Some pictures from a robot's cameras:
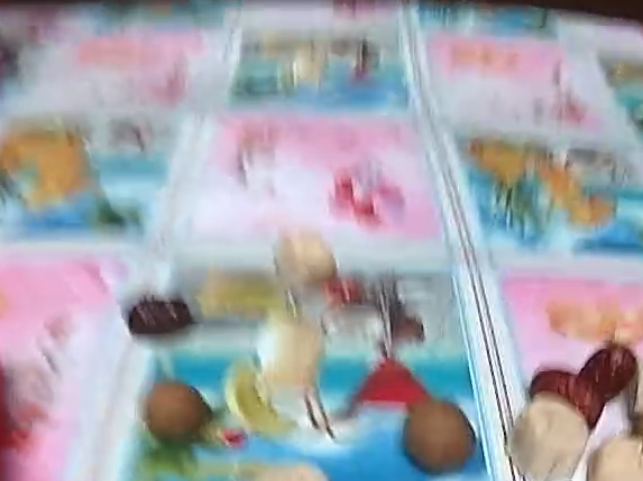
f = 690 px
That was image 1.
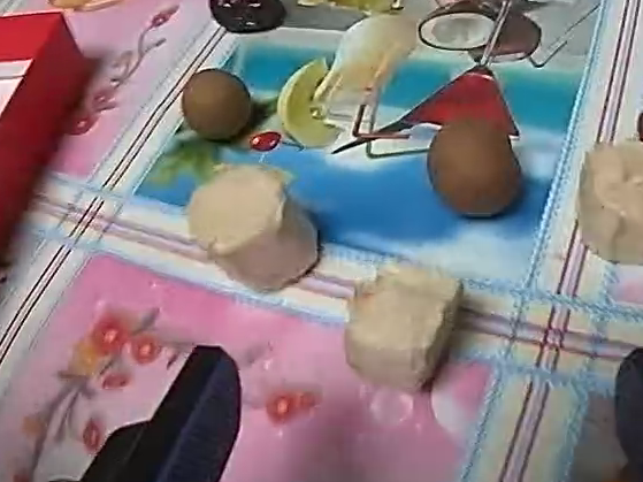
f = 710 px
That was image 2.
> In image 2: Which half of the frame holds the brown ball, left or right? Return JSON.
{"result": "right"}
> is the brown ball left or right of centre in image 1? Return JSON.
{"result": "right"}
